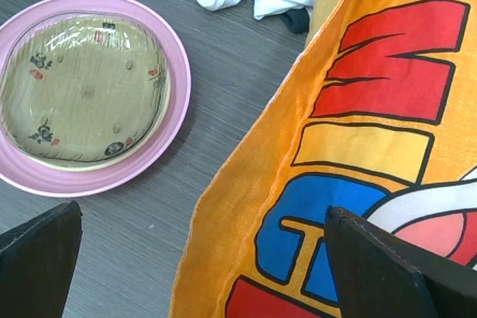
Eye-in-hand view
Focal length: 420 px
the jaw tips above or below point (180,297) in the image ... above
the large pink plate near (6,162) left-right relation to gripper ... left
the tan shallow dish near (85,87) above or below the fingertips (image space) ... above
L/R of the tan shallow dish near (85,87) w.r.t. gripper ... left
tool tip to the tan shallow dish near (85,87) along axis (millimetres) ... 217
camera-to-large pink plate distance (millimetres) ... 347
